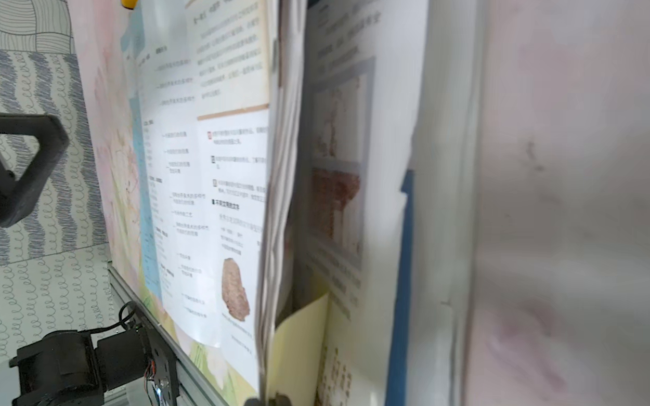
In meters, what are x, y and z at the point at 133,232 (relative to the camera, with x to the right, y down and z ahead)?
(-0.265, 0.037, 0.443)

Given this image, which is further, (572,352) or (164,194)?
(164,194)

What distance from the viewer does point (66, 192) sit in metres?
0.61

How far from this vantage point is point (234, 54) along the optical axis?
0.535 feet

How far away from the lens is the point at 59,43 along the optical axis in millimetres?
592

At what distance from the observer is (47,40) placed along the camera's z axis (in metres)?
0.58

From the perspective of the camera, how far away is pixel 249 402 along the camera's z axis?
0.284 feet

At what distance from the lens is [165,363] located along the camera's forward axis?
15.03 inches

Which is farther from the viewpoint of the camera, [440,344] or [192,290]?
[192,290]

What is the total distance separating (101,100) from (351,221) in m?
0.50

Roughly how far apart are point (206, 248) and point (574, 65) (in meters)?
0.20

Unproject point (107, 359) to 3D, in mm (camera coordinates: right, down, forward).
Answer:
(-277, 186, 395)

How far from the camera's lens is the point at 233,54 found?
0.16 m

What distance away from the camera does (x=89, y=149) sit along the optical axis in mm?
636

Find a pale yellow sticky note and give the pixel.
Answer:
(295, 357)

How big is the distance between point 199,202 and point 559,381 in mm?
189

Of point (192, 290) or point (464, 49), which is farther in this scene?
point (192, 290)

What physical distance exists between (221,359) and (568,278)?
0.23m
